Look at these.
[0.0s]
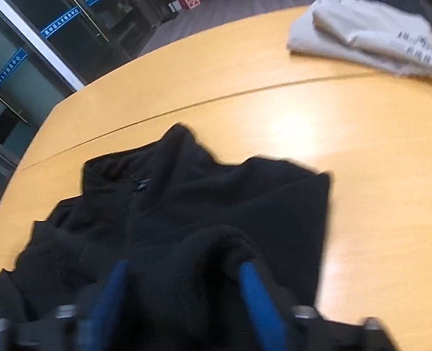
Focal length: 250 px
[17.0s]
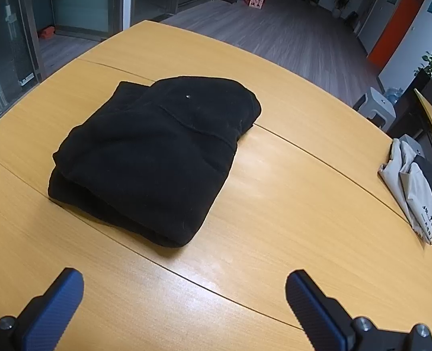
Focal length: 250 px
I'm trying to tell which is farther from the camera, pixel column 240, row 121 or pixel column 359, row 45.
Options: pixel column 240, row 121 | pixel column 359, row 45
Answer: pixel column 359, row 45
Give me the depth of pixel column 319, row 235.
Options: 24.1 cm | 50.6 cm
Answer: 50.6 cm
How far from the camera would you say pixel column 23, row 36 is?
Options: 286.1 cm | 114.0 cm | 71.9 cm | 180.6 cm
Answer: 114.0 cm
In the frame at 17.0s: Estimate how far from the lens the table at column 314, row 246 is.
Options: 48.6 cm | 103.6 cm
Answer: 48.6 cm
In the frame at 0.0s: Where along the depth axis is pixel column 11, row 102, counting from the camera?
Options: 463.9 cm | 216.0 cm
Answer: 216.0 cm
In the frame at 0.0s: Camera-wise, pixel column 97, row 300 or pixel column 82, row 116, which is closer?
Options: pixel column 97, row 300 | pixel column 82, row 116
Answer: pixel column 97, row 300
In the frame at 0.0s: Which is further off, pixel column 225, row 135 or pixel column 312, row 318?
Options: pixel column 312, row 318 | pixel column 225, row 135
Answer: pixel column 225, row 135
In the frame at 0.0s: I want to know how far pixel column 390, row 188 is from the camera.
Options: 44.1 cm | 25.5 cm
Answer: 25.5 cm
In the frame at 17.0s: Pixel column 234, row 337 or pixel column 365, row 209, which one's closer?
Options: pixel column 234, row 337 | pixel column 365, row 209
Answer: pixel column 234, row 337
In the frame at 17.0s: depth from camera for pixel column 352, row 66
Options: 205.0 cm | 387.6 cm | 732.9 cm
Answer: 387.6 cm
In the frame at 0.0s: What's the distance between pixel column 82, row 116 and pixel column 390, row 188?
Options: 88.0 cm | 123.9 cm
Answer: 88.0 cm
